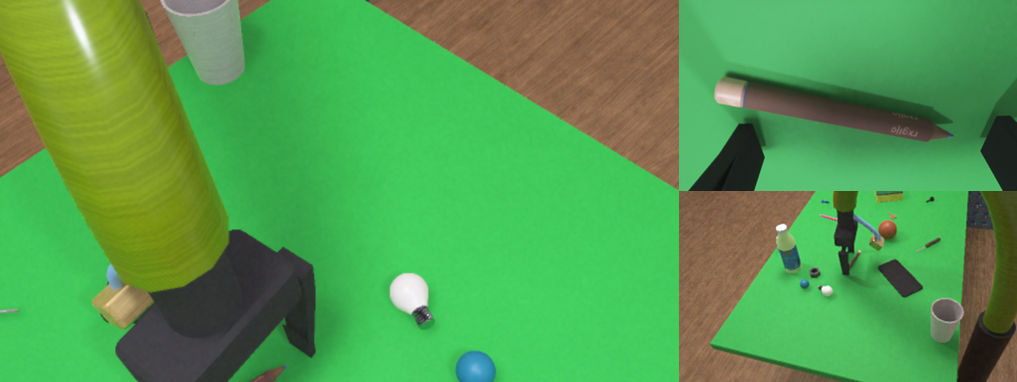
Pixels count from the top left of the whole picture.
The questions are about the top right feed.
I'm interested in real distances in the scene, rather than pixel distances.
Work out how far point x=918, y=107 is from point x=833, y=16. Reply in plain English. They're about 53mm apart.
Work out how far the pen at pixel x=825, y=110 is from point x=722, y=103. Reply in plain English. They're about 37mm apart.
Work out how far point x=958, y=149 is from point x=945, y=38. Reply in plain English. They're about 66mm apart.
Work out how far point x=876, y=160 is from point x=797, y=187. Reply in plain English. They're about 51mm apart.
